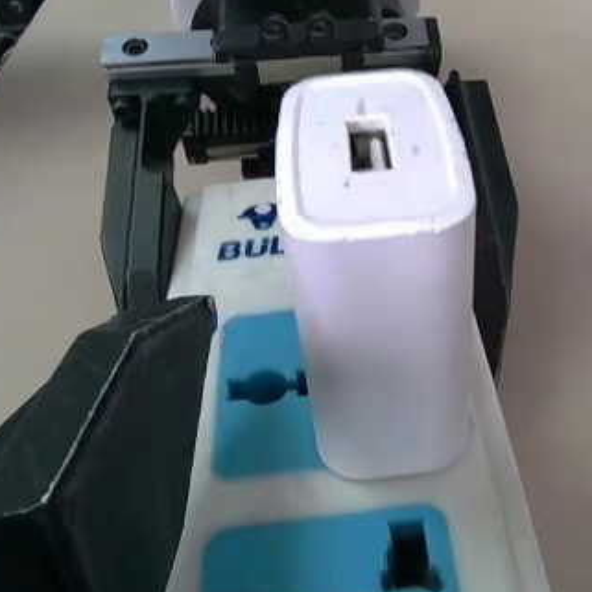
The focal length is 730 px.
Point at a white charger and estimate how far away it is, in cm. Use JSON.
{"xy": [377, 200], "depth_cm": 9.0}
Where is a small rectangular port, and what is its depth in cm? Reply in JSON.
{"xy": [369, 133], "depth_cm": 10.4}
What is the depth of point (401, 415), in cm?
9.8
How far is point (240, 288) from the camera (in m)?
0.14
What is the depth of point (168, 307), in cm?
9.6
